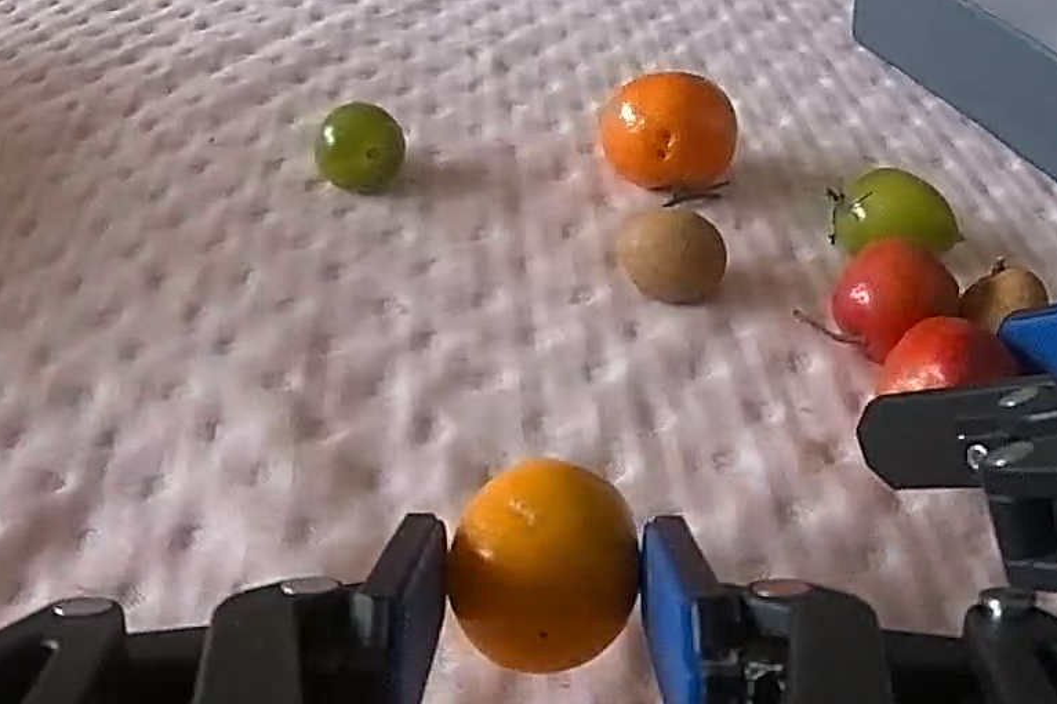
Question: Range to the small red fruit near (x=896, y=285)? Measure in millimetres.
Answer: Approximately 234 millimetres.

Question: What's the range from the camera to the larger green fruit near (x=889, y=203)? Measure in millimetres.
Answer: 269 millimetres or so.

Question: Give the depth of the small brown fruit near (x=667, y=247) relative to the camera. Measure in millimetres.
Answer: That's 259 millimetres.

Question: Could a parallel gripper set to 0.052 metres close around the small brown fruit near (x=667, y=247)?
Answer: yes

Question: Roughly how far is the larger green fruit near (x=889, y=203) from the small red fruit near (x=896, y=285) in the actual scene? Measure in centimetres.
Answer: Roughly 4.3 centimetres in a straight line.

